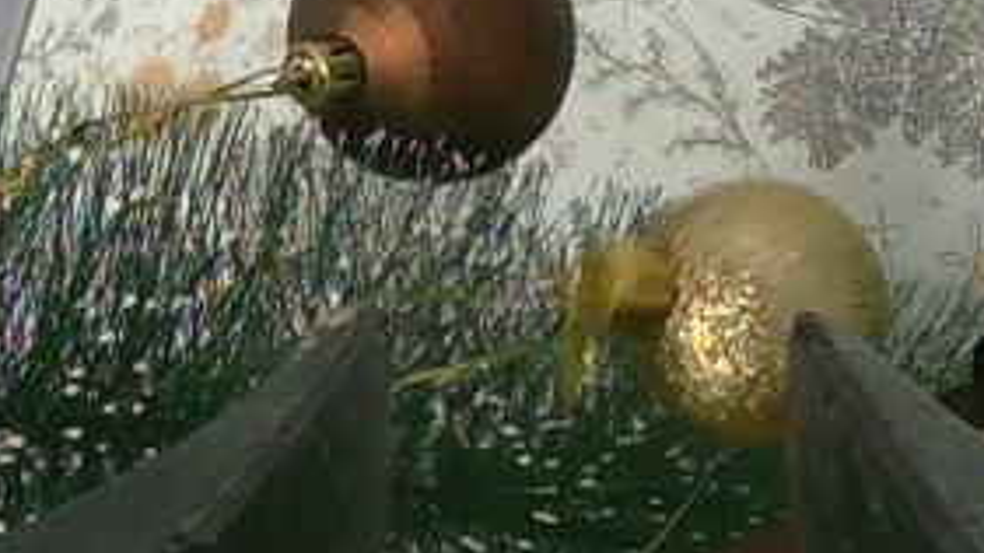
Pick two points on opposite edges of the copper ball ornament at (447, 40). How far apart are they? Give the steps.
Real span ≈ 4.6 cm
Edge pixels: (287, 24), (573, 53)
Apparent span = sqrt((573 - 287)^2 + (53 - 24)^2) = 287 px
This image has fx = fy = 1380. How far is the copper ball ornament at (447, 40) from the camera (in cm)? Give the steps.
Depth = focal length * real span / apparent span = 1380 * 4.6 / 287 = 22.1 cm
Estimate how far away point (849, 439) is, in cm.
11.2
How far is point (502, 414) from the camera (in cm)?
19.9
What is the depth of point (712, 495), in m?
0.199
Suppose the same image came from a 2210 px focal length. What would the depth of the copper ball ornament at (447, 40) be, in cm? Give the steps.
Depth = focal length * real span / apparent span = 2210 * 4.6 / 287 = 35.4 cm
